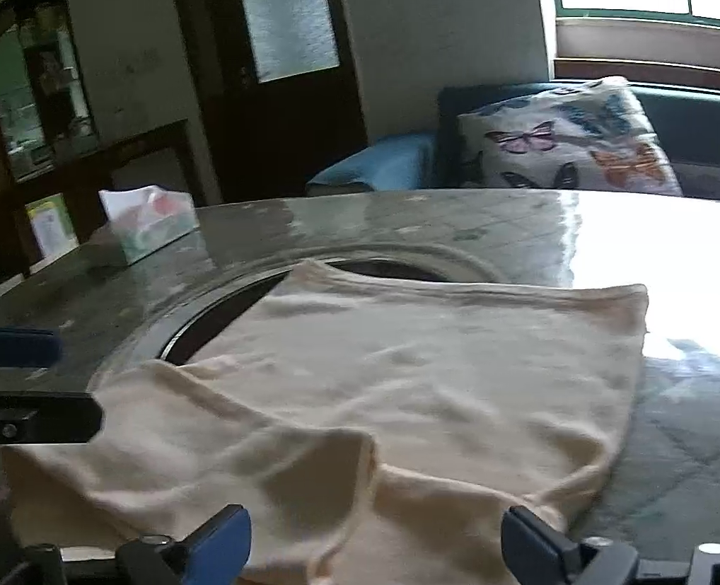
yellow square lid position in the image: not in view
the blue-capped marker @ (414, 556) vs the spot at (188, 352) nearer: not in this picture
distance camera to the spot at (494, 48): 177.9 centimetres
